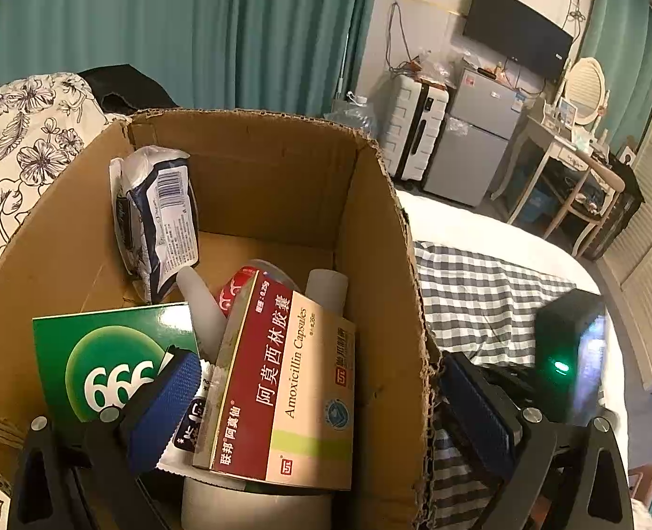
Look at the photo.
the red amoxicillin box depth from viewpoint - 122 millimeters.
pixel of the open cardboard box - column 379, row 238
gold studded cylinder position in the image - Gold studded cylinder not visible.
